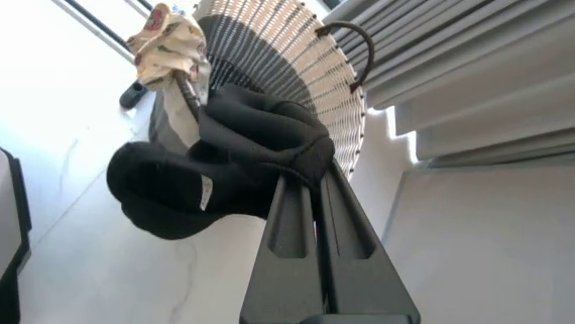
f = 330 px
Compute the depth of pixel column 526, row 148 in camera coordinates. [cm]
111.6 cm.
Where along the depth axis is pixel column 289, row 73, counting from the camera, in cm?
80.0 cm.
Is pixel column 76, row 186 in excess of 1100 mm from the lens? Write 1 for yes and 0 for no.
0
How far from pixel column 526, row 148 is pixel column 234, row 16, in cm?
104.9 cm.
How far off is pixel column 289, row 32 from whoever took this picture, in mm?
718 mm.
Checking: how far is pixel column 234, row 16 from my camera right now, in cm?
72.4 cm.
